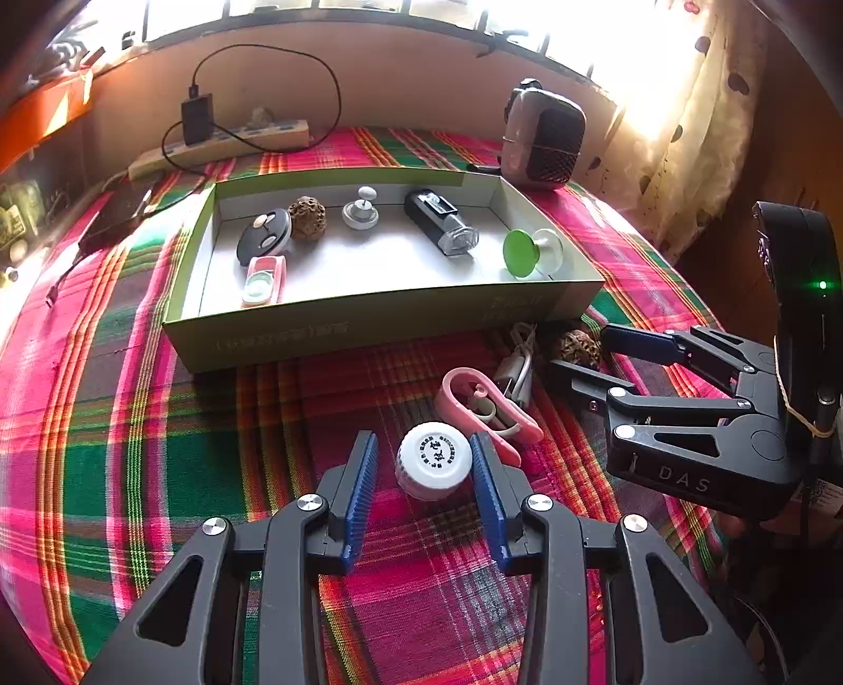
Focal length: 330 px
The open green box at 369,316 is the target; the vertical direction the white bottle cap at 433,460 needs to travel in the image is up.
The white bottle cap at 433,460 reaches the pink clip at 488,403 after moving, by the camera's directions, 24 mm to the right, 15 mm up and 29 mm forward.
